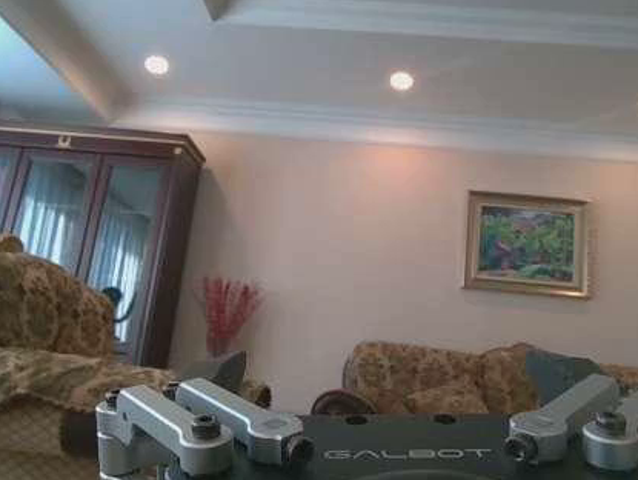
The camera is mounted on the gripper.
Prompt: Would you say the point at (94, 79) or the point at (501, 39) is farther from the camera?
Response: Between the point at (94, 79) and the point at (501, 39), the one lying at greater depth is the point at (94, 79).

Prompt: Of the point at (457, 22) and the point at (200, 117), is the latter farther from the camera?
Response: yes

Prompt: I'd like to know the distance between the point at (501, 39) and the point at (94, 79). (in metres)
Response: A string stretched from the point at (501, 39) to the point at (94, 79) would measure 2.52 m.

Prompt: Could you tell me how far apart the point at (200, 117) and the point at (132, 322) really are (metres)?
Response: The distance from the point at (200, 117) to the point at (132, 322) is 1.49 m.

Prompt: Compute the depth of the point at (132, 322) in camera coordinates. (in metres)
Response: The camera sees the point at (132, 322) at a depth of 3.42 m.

